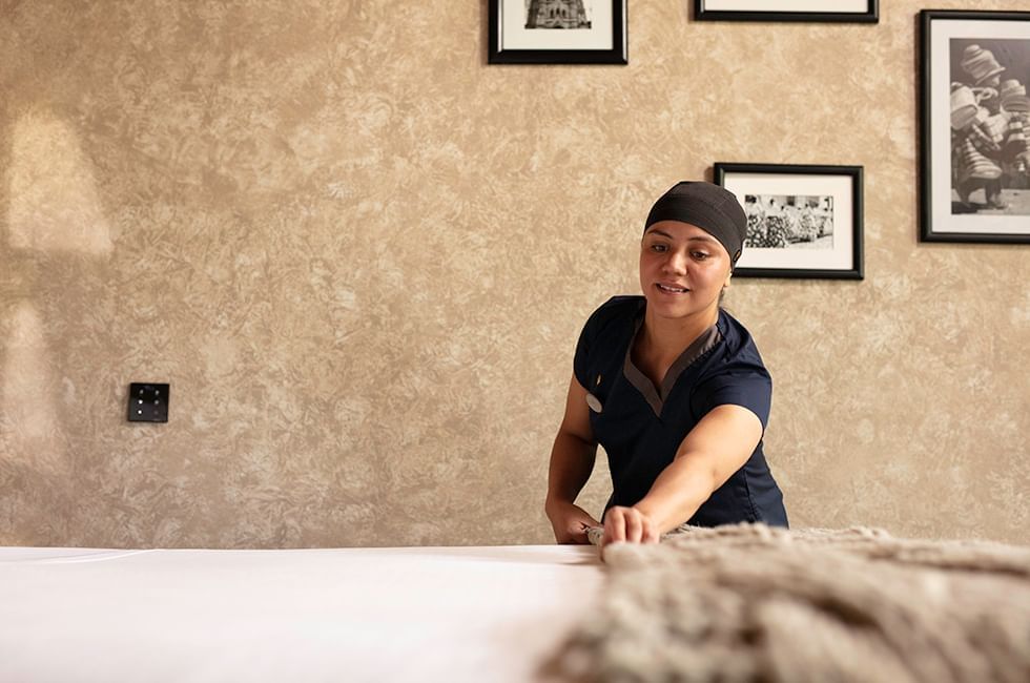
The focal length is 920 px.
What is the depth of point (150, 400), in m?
2.461
